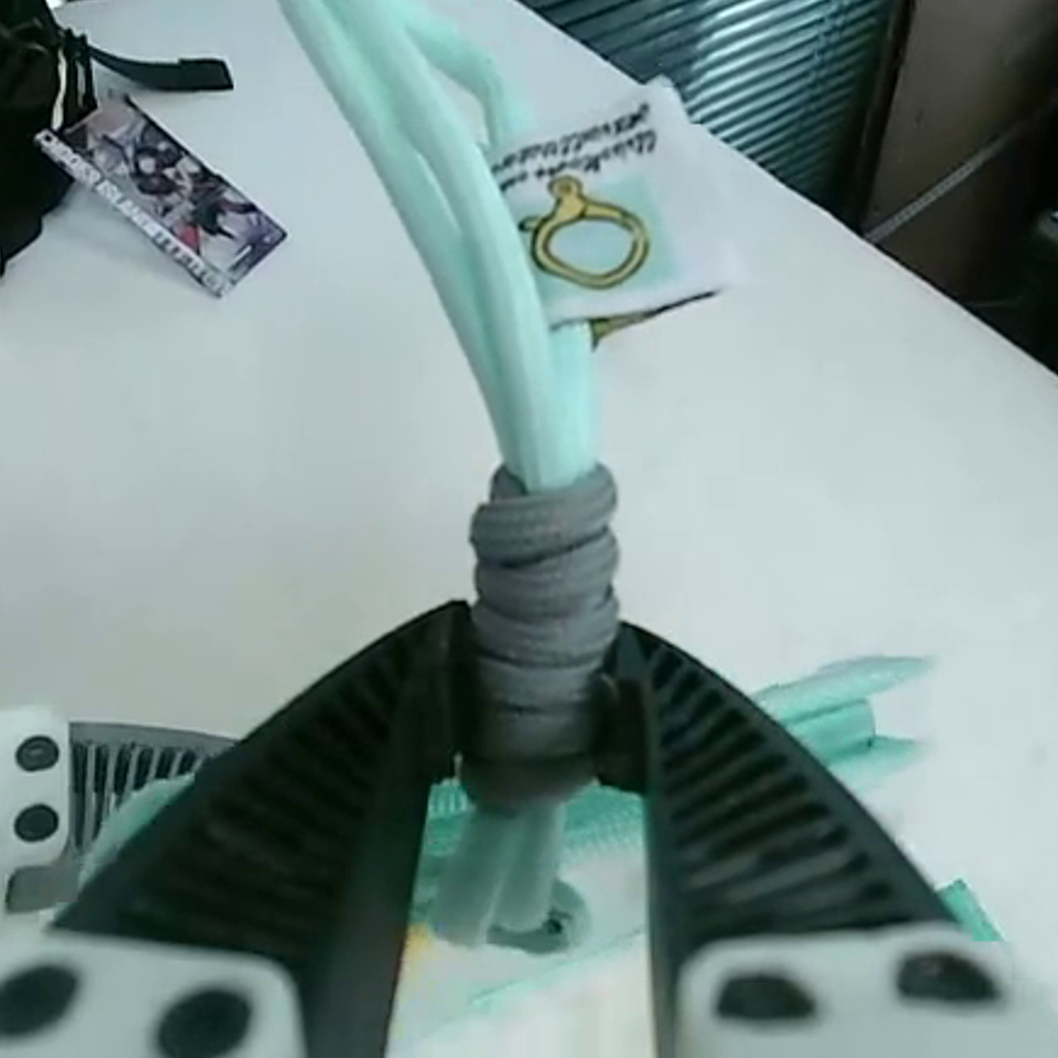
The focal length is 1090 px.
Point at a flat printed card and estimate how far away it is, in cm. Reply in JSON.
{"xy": [159, 183], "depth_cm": 46.6}
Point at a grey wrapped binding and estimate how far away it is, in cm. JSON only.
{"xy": [541, 560], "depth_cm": 12.3}
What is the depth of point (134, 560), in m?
0.39
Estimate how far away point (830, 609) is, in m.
0.41
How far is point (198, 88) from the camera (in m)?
0.54
